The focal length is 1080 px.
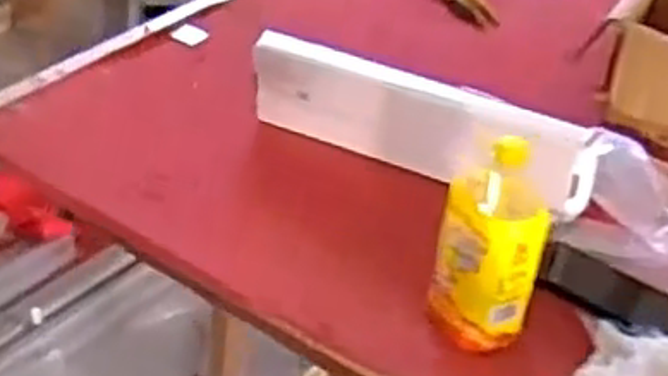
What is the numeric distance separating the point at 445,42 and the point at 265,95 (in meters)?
0.411

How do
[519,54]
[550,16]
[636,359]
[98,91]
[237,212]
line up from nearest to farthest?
[636,359] → [237,212] → [98,91] → [519,54] → [550,16]

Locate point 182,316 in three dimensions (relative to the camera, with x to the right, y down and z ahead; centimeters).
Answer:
(-30.7, 26.0, 218.7)

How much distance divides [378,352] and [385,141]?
262 millimetres

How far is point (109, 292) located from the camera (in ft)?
7.292

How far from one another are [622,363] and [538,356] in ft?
0.273

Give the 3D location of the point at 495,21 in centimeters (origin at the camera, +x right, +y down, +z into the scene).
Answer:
(25.9, -26.9, 173.6)

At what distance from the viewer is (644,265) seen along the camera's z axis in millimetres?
1281

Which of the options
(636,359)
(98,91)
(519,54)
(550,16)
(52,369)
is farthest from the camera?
(52,369)

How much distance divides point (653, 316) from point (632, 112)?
0.335 metres

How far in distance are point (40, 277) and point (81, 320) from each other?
137 millimetres

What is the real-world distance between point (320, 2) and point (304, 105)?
472 millimetres

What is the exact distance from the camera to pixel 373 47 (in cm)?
155.1

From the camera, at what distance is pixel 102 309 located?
219.9 centimetres

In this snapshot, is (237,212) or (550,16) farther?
(550,16)

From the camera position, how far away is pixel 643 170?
130.5cm

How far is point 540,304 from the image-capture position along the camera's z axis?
1.136 metres

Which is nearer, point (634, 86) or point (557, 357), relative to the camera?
point (557, 357)

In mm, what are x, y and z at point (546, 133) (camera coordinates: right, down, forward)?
(241, -63, 1238)

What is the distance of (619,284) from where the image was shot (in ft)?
4.287

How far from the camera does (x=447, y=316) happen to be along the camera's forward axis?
1.090m

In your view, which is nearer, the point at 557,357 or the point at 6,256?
the point at 557,357

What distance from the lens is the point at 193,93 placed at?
56.63 inches
